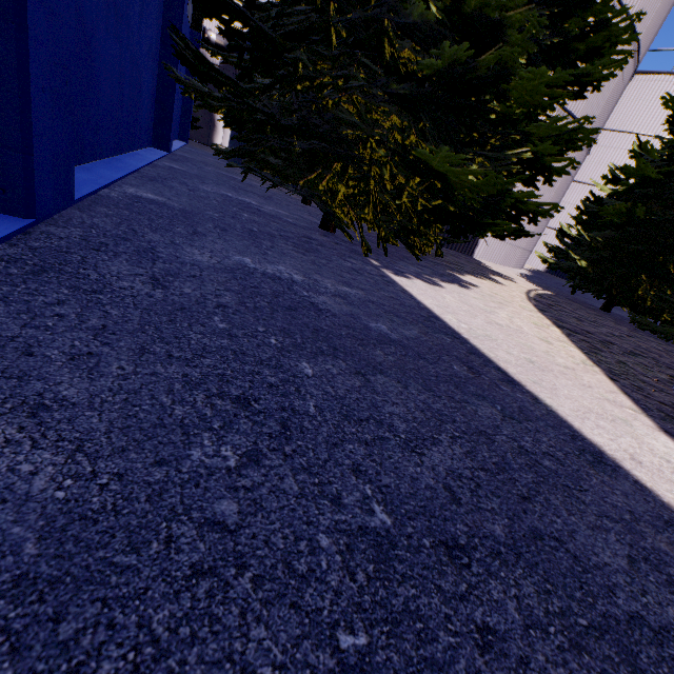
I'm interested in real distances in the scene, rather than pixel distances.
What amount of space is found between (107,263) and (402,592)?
2.71m

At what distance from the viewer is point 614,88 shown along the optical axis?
13.4m

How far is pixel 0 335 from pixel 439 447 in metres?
2.17

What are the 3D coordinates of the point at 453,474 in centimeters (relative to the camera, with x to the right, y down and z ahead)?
(58, 68, 167)

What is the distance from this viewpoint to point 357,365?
2.34 metres

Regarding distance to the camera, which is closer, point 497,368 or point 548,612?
point 548,612

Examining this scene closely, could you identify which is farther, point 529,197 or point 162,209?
point 529,197

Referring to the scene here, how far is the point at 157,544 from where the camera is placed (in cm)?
98

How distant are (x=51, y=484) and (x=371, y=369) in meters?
1.76

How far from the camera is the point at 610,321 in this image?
9.80 meters

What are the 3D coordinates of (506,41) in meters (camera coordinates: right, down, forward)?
(2.04, -3.56, 4.06)

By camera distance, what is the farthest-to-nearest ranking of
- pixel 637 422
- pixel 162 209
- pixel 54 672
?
pixel 162 209, pixel 637 422, pixel 54 672

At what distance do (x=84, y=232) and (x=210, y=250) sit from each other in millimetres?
1056

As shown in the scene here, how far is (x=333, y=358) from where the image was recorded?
7.61ft

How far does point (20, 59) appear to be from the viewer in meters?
2.18

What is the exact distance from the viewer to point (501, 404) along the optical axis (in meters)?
2.54

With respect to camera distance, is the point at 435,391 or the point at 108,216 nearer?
the point at 435,391

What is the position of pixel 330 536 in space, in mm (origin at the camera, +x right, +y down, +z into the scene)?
(-24, 694, 1172)

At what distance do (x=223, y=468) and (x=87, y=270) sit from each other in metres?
1.88

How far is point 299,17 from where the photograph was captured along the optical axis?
5129 millimetres

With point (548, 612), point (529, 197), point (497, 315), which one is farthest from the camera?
point (529, 197)

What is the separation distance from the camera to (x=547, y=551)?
143 cm

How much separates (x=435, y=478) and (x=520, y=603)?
0.53 m
